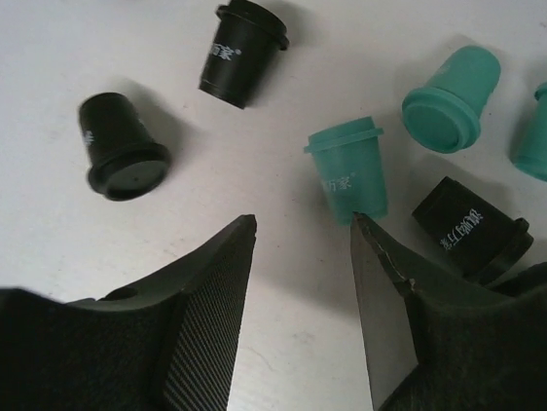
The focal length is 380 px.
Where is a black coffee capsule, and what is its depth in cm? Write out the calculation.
Location: (129, 162)
Endpoints: (81, 106), (147, 191)
Apparent size = √((147 - 81)² + (191 - 106)²) = 108 px
Physical size ≈ 4.8 cm
Depth = focal length × physical size / apparent size = 380 × 4.8 / 108 = 16.9 cm
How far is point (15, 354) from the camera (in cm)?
3.4
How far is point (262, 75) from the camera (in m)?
0.180
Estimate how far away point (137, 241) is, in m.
0.187
